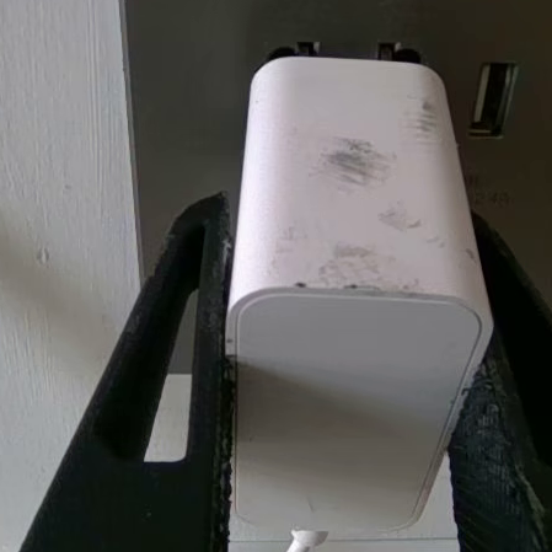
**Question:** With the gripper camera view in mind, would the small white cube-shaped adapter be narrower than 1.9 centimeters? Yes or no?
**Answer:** No.

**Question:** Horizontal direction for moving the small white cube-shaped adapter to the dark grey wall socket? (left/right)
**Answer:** Right.

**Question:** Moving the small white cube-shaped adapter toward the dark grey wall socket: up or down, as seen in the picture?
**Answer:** Up.

